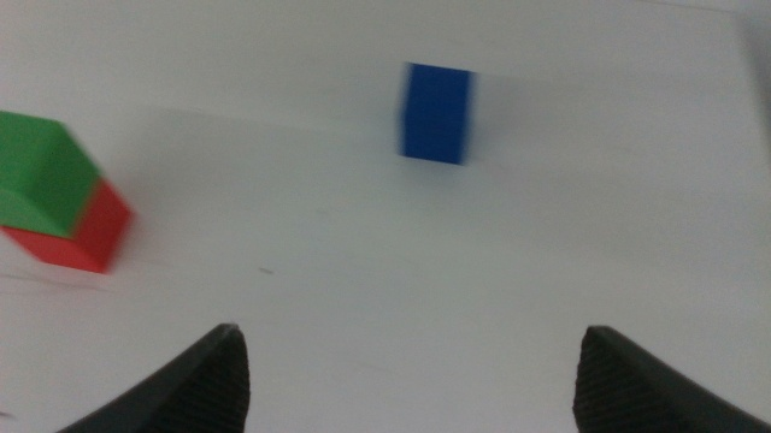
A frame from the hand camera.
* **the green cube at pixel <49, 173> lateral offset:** 19.7 cm left
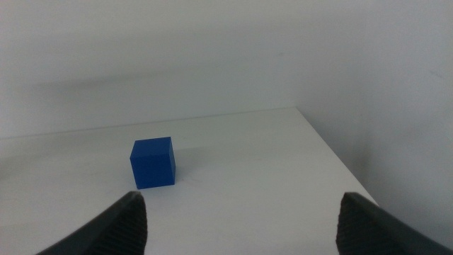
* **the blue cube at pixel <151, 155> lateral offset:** 10.6 cm left
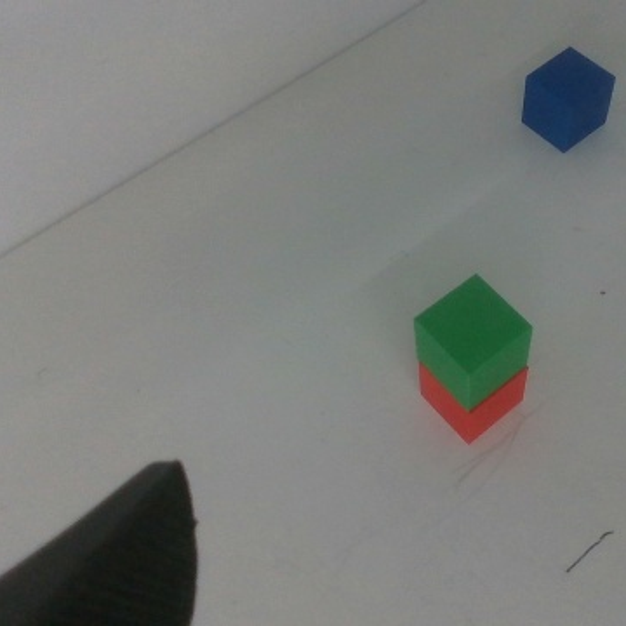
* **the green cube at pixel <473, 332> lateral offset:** 3.0 cm right
